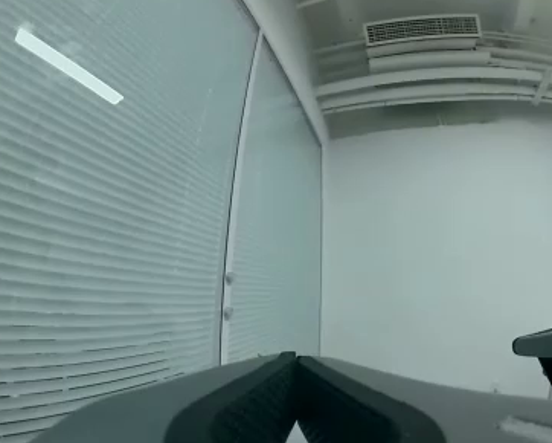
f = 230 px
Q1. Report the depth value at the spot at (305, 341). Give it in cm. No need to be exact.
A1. I'd say 126 centimetres.

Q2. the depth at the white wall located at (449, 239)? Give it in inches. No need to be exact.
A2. Maybe 59 inches.

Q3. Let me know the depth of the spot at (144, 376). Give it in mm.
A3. The camera is 404 millimetres from the spot at (144, 376).

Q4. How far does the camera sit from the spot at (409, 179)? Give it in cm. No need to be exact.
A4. About 179 centimetres.

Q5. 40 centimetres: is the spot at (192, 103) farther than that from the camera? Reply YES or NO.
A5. YES

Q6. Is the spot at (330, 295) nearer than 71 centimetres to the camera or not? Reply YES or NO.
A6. NO

